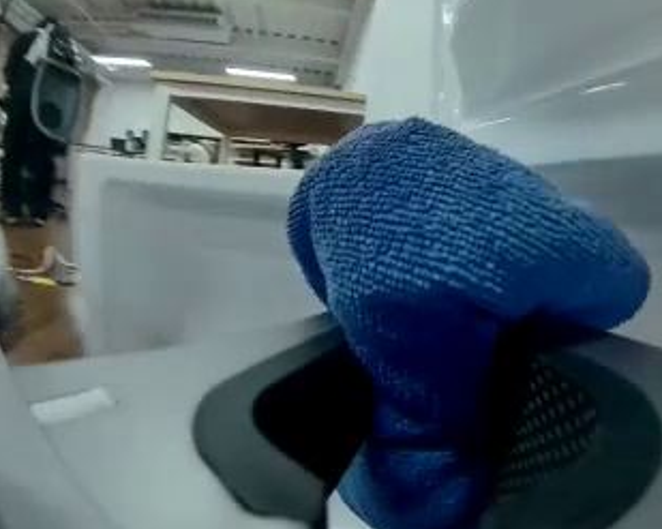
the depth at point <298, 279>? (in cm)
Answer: Depth: 24.5 cm.
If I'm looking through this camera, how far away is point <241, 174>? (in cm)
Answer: 19.5 cm or so.
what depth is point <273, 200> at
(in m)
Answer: Roughly 0.202 m from the viewpoint.
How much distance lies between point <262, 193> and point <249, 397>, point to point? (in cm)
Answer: Looks like 14.9 cm.
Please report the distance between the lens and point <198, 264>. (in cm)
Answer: Depth: 25.4 cm.
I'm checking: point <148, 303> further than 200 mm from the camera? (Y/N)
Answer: Y
